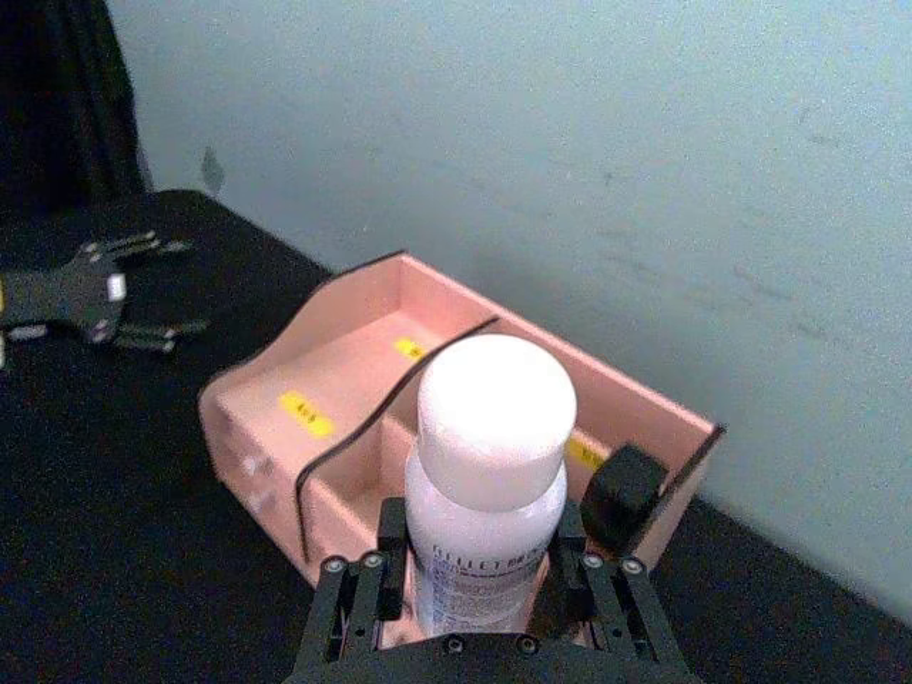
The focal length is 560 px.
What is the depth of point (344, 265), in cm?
69.1
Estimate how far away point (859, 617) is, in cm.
37.8
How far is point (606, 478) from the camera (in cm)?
27.2
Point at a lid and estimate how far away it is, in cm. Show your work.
Location: (495, 395)
Edges: (496, 335), (496, 510)
Span in the image = 510 - 335 = 175 px
True span ~ 3.9 cm
Distance from the camera = focal length * true span / span in the image = 560 * 3.9 / 175 = 12.5 cm
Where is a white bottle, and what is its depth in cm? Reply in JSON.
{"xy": [486, 476], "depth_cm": 11.4}
